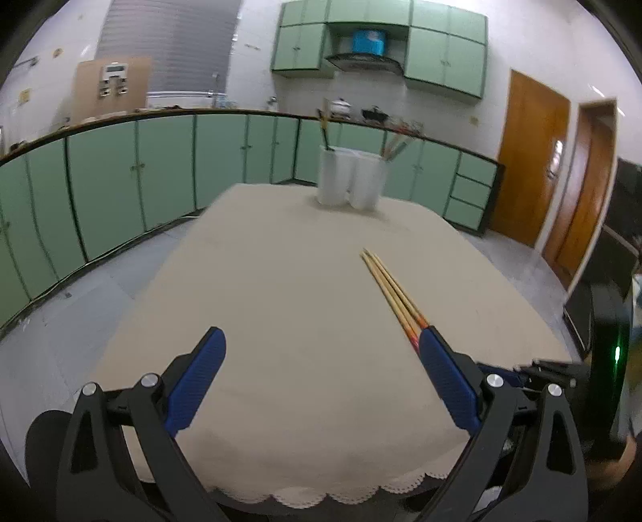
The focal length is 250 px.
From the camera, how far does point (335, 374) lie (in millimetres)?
188

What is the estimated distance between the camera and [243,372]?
17.6 centimetres

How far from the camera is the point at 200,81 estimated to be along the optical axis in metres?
1.55

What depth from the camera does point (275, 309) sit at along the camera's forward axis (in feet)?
0.80

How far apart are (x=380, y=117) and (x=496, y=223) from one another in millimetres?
1817

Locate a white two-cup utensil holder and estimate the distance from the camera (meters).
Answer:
(352, 180), 0.520 meters

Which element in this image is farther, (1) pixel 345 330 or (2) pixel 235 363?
(1) pixel 345 330

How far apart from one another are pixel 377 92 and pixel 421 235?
2690 mm

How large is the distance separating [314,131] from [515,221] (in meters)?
2.55

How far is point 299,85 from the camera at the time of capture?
2.59 meters

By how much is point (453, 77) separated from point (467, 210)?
1.34m

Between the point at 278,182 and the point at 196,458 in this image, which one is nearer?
the point at 196,458

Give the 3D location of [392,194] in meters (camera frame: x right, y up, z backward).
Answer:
(0.695, 0.688, -2.313)

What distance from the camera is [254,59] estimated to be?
1.94 m

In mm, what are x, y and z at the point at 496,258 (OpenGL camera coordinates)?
(1497, 42, -1741)

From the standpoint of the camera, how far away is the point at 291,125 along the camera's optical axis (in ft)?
7.42

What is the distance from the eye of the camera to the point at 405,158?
209.1 cm

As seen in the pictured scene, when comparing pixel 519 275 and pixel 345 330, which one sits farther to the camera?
pixel 519 275
